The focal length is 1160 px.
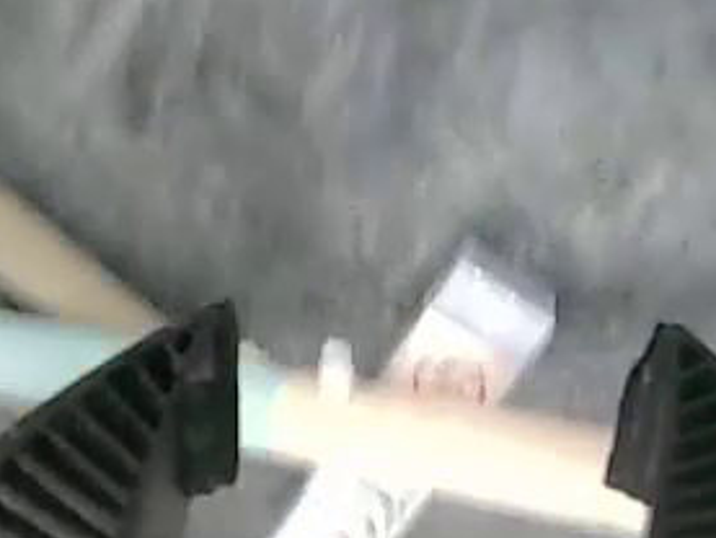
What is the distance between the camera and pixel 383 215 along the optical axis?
0.19 m

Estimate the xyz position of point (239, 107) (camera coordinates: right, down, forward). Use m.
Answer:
(-0.020, -0.027, 0.193)

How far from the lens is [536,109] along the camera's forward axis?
18.5 cm

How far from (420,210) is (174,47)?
0.05 metres

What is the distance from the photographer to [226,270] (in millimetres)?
202

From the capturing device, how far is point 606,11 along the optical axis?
0.18 meters

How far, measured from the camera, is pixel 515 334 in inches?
7.21

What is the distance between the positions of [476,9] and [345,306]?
5.5cm

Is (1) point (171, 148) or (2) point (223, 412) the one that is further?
(1) point (171, 148)

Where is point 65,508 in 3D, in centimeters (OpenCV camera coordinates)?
(-2.5, 2.1, 10.3)

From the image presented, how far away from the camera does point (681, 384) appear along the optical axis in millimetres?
122

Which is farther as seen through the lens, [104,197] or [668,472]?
[104,197]

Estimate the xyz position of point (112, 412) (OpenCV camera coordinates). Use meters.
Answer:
(-0.025, 0.014, 0.118)

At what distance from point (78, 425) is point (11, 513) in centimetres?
1.5

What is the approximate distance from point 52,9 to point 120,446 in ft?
0.35

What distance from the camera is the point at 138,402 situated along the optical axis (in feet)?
0.40

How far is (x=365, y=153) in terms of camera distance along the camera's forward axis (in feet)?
0.62

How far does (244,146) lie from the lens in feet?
0.64

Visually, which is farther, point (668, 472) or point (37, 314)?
point (37, 314)

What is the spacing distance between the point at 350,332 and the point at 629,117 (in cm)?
5.9
